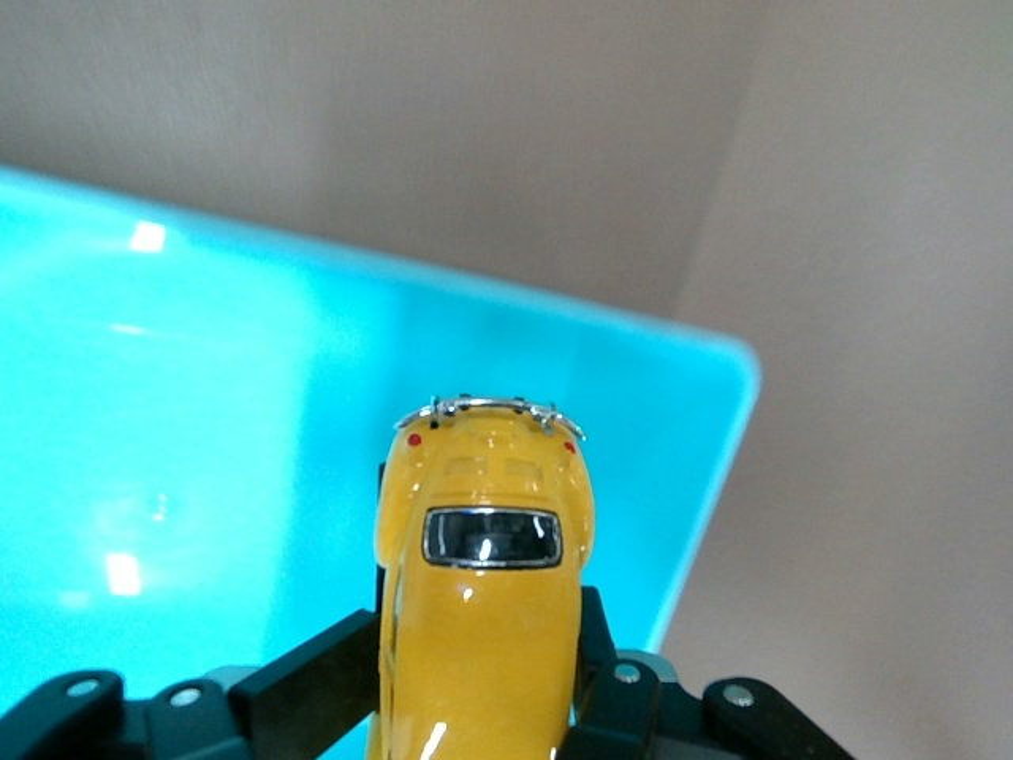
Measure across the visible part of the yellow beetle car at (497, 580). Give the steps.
Physical size ≈ 3.9 cm
Edge pixels: (385, 576), (579, 583)
Size in pixels = √((579 − 385)² + (583 − 576)²) = 194 px
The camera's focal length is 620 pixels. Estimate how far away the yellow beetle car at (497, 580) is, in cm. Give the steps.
Depth = focal length × physical size / size in pixels = 620 × 3.9 / 194 = 12.5 cm
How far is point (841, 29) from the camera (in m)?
0.241
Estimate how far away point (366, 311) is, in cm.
22.1
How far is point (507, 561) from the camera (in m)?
0.112
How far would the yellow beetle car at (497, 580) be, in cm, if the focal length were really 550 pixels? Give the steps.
Depth = focal length × physical size / size in pixels = 550 × 3.9 / 194 = 11.1 cm
